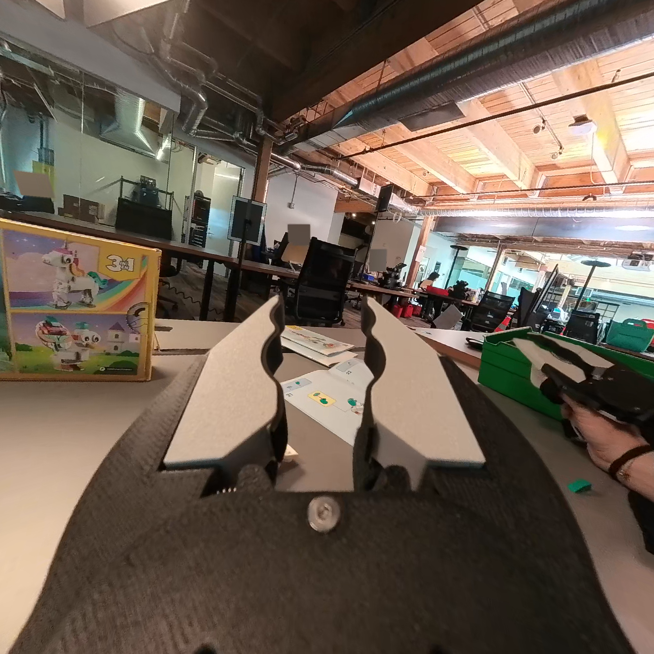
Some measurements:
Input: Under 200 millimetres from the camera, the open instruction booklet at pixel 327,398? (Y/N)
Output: N.
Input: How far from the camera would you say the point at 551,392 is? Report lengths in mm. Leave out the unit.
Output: 368
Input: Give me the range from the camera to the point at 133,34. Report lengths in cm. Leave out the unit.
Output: 319.5
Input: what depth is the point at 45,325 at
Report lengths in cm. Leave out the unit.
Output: 24.9
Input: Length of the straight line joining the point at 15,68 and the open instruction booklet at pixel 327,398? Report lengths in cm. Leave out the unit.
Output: 727.1
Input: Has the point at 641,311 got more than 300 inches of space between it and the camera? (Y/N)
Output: N.
